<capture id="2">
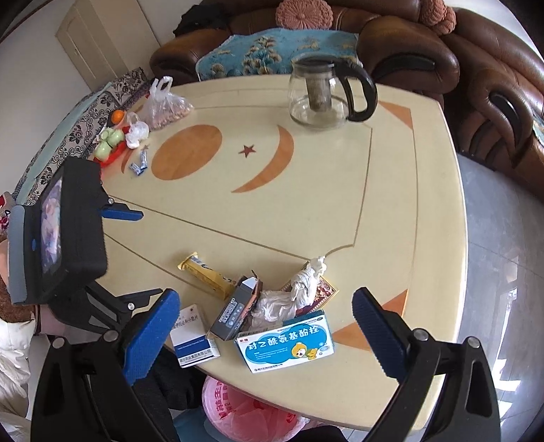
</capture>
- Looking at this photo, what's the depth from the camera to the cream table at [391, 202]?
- 323 millimeters
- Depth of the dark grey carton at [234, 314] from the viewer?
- 239 millimeters
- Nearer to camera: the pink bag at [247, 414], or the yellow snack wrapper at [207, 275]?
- the yellow snack wrapper
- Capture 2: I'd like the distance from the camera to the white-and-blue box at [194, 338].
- 258 millimeters
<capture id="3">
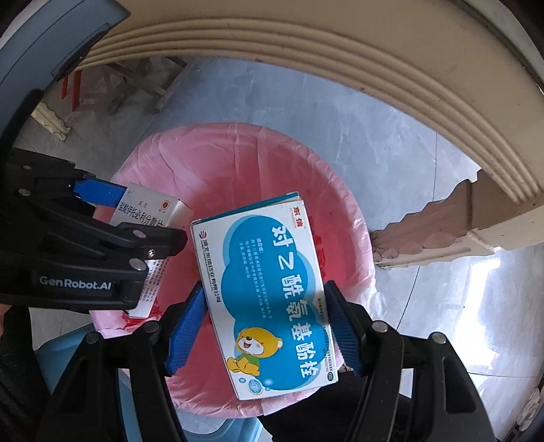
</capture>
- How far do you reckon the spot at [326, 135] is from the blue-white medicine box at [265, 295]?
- 480 millimeters
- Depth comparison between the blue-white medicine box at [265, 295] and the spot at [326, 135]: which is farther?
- the spot at [326, 135]
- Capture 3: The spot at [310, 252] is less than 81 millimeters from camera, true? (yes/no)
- no
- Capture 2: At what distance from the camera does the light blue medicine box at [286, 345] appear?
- 227 millimeters
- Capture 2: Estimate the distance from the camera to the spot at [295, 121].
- 425 millimeters
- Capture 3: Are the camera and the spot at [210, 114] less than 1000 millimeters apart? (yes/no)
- yes
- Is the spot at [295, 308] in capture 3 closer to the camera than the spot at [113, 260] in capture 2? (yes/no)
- yes
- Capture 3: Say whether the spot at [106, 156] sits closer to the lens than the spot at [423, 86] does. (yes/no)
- no
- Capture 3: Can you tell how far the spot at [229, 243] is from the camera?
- 105 millimeters
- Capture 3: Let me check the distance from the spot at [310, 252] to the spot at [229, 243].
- 40 millimeters
